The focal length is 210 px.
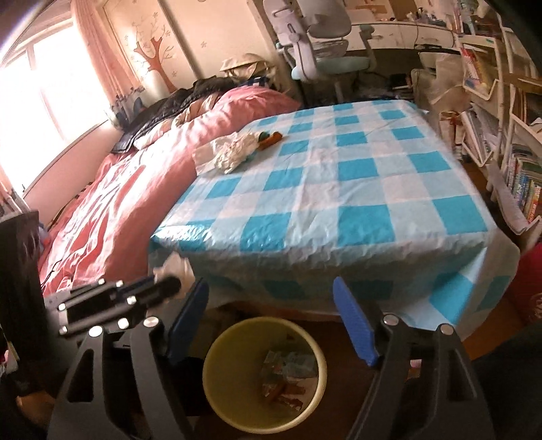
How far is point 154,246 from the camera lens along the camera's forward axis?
0.331m

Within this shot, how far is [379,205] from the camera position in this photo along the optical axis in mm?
206

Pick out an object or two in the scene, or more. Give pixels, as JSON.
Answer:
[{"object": "overexposed glass window", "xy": [44, 98]}]

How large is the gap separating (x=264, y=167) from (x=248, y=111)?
1.474 feet

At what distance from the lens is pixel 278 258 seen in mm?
224

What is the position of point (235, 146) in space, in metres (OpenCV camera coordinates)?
(-0.070, -0.165, 0.396)

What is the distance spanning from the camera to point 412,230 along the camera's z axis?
0.546ft

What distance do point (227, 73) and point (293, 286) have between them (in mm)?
1452

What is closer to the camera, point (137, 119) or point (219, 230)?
point (219, 230)

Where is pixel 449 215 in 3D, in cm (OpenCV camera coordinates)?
(18.4, -1.2, 15.6)

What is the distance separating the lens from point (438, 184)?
18.9 centimetres

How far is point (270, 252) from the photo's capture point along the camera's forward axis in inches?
8.87

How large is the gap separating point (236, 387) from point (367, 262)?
389 millimetres

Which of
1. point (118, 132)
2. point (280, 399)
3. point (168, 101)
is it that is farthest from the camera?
point (118, 132)

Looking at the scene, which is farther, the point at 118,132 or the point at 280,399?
the point at 118,132

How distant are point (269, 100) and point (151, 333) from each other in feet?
3.163

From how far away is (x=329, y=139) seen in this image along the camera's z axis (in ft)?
1.189

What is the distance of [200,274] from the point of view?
338mm
